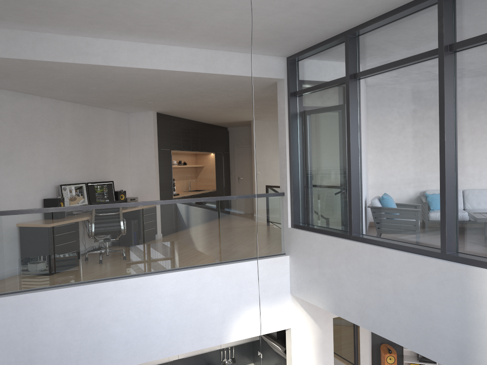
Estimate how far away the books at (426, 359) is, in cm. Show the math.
Edge pixels: (416, 354), (436, 363)
Actual size ≈ 43.4 cm
Size in pixels = √((436 - 416)² + (363 - 354)²) = 22 px
Focal length ≈ 420 px
Distance = focal length · actual size / size in pixels = 420 · 43.4 / 22 = 828.5 cm
